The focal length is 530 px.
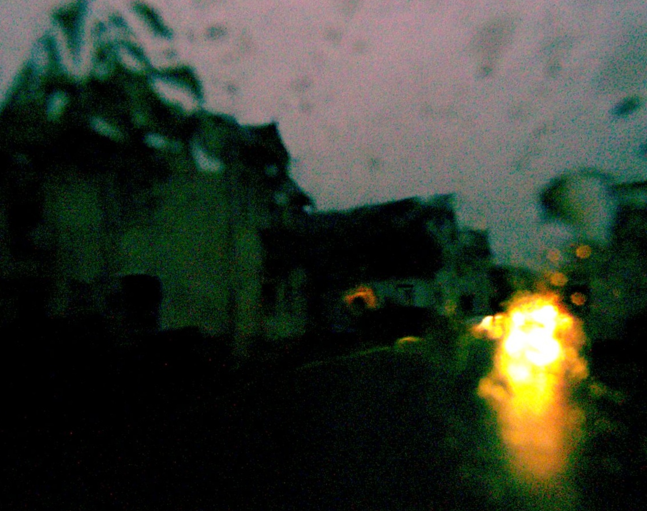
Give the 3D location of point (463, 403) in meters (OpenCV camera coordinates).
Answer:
(2.64, 2.88, 10.24)

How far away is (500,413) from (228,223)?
8.65 meters

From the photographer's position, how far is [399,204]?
1732 inches

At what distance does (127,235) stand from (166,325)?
2.88 metres

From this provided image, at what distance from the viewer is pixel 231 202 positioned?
15.0 m

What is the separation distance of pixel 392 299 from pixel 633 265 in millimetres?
21364

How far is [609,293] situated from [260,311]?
36.8 ft

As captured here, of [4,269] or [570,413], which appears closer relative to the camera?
[570,413]

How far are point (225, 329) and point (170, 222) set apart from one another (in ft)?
11.3

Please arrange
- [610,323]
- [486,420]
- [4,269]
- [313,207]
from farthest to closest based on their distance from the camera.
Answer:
[313,207] > [610,323] > [4,269] > [486,420]

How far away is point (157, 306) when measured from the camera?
14928 millimetres

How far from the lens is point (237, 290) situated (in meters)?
15.0

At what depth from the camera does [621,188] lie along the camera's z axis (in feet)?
66.0

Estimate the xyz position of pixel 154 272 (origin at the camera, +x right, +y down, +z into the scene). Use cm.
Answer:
(-493, 47, 1475)

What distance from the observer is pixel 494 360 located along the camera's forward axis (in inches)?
741

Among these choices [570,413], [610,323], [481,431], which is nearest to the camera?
[481,431]

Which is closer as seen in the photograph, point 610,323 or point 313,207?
point 610,323

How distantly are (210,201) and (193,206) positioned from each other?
508 millimetres

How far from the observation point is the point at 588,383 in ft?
42.8

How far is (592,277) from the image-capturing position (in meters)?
18.2

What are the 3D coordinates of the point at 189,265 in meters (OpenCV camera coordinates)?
(-3.87, 0.26, 14.59)

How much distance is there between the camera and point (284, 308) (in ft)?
67.3

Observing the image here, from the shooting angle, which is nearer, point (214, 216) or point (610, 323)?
point (214, 216)
